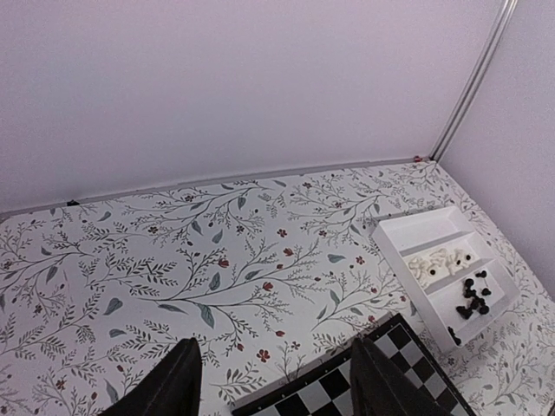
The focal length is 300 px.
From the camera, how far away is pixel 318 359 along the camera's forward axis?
13.76 inches

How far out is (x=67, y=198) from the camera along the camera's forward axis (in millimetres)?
455

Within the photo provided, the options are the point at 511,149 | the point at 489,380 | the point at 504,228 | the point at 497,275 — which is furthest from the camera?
the point at 504,228

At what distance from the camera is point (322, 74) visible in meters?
0.507

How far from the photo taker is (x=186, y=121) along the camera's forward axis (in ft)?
1.537

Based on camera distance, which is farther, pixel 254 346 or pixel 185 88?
pixel 185 88

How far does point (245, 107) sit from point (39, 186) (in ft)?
1.314

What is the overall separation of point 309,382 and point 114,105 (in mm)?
470

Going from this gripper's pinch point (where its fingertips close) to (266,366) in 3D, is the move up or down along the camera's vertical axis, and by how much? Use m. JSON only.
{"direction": "down", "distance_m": 0.151}

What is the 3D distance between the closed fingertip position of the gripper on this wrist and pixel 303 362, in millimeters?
295

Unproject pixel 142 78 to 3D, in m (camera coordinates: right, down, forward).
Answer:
(-0.195, -0.185, 0.381)

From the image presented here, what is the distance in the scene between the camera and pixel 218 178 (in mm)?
582

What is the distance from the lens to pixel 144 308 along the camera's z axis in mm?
350

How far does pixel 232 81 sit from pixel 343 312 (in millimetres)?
399

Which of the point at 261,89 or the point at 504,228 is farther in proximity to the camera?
the point at 504,228

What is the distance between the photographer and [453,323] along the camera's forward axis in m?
0.416

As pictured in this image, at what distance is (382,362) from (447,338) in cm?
40.8

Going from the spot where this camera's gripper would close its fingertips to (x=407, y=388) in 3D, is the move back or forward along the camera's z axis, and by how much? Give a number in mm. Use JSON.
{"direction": "back", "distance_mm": 34}

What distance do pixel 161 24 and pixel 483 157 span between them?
2.818ft

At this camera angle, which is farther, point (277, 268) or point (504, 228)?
point (504, 228)

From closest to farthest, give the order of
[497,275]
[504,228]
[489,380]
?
[489,380] → [497,275] → [504,228]

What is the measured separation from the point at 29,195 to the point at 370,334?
61.2 centimetres

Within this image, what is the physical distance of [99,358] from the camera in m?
0.286

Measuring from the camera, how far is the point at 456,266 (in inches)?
20.07

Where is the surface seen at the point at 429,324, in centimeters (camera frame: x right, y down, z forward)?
(24.7, 19.3, 40.2)

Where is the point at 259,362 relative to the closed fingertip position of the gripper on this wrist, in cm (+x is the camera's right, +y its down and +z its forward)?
(-1.9, 14.7, 23.9)

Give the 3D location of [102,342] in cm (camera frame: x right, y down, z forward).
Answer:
(-21.7, 17.5, 30.1)
